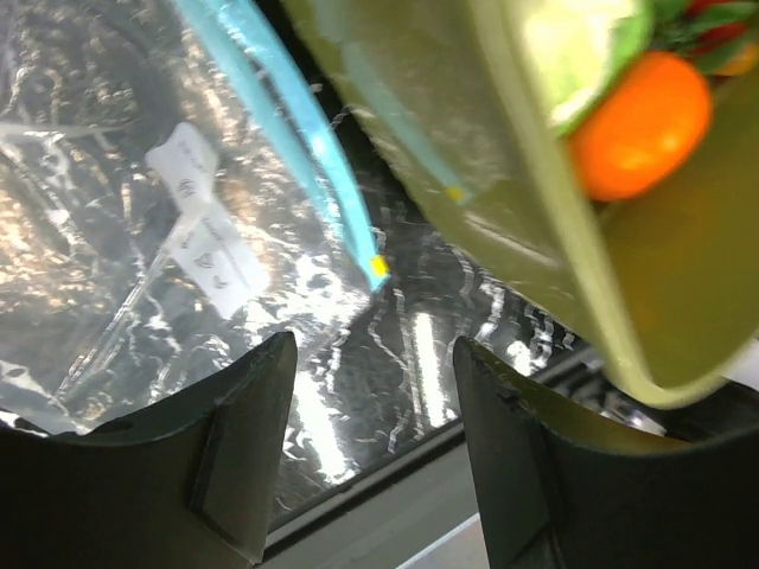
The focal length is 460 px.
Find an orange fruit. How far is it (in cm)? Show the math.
Location: (644, 130)
Opposite edges: (605, 99), (678, 165)
Size in the image = √((678 - 605)² + (165 - 99)²) = 98 px
True size ≈ 5.4 cm
Distance from the camera = focal length × true size / size in the image = 460 × 5.4 / 98 = 25.3 cm
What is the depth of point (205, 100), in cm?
21.4
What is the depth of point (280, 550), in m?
0.374
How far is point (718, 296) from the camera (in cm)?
20.7
